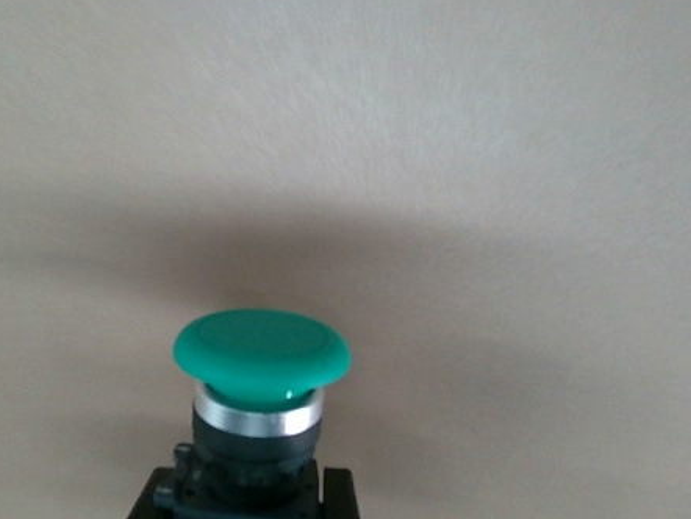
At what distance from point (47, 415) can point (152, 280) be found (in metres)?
0.065

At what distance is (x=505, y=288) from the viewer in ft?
0.685

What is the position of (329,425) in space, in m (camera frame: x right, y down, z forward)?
(-0.006, 0.060, 0.214)

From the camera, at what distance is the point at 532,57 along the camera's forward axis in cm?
19.8

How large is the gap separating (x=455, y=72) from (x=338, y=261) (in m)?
0.071

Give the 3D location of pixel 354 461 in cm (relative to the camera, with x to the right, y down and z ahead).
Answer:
(0.3, 7.3, 21.7)

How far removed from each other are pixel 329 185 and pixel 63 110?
0.091 m

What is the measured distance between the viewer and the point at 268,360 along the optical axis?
0.129 m

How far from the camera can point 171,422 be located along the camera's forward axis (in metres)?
0.212

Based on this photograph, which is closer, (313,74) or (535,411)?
(313,74)

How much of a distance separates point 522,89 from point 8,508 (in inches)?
9.32

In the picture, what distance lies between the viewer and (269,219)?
0.663ft

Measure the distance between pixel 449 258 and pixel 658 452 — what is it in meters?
0.104

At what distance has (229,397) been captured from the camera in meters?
0.127

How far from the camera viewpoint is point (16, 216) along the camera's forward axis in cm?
19.9

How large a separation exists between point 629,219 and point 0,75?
0.695ft

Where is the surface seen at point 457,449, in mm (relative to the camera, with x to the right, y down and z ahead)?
(40, 68, 217)

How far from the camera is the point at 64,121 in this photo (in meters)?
0.195

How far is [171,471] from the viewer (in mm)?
147
